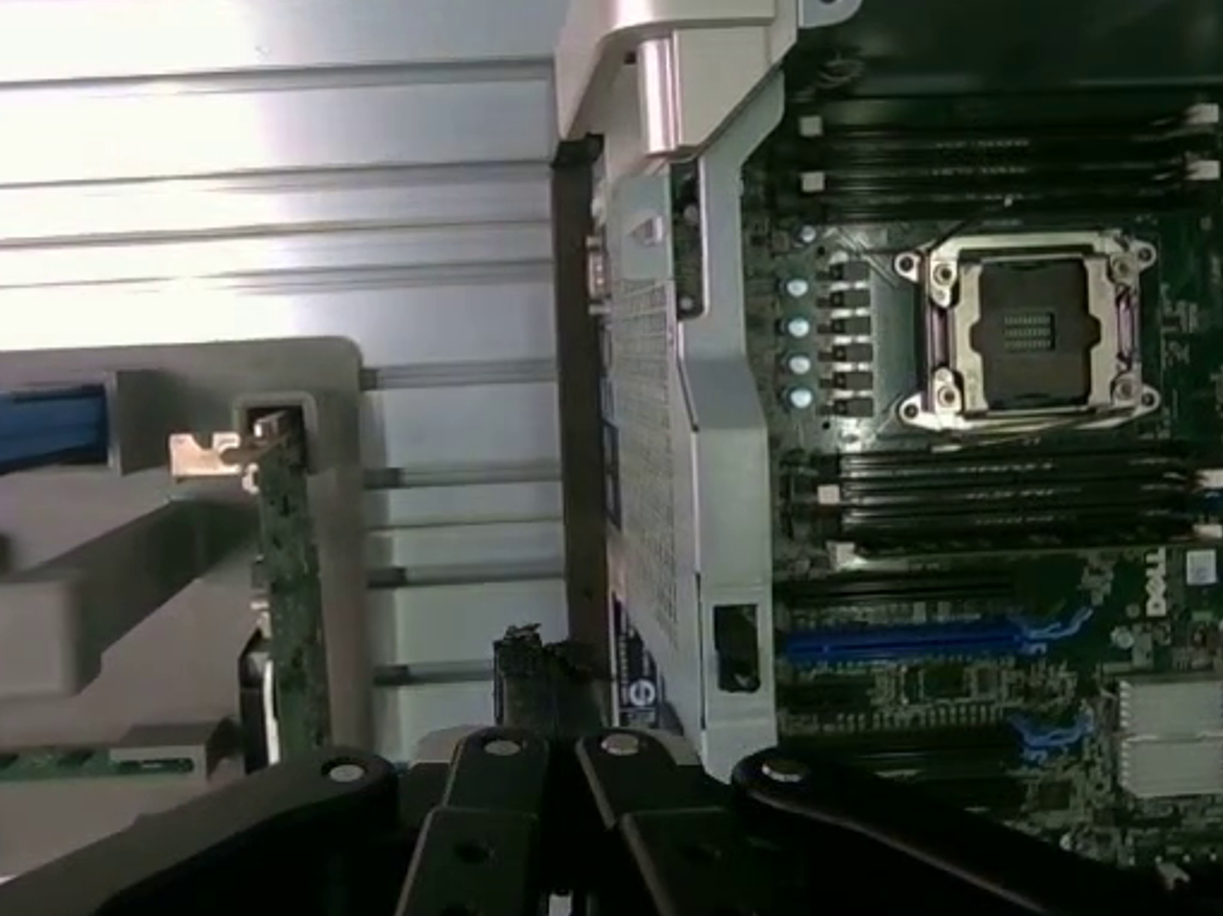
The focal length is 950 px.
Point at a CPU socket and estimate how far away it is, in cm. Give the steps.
Position in the image: (1034, 348)
Endpoints: (926, 336), (1137, 329)
Size in the image = sqrt((1137 - 926)^2 + (336 - 329)^2) = 211 px
Physical size: about 8.3 cm
Distance from the camera = focal length * physical size / size in the image = 950 * 8.3 / 211 = 37.4 cm
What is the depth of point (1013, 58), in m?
0.31
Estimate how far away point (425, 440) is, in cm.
37.6
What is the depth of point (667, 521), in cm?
24.4
